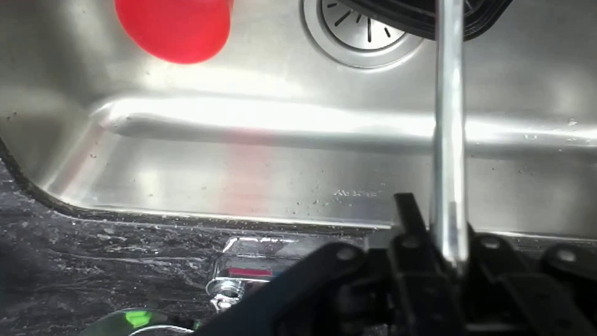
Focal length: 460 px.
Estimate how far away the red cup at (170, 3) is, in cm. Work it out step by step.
True size: about 7.7 cm
Endpoints: (114, 3), (233, 3)
Size in the image = 233 - 114 = 119 px
Depth = focal length * true size / size in the image = 460 * 7.7 / 119 = 29.8 cm
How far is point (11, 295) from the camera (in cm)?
44.5
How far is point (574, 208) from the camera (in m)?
0.42
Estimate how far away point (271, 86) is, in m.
0.44
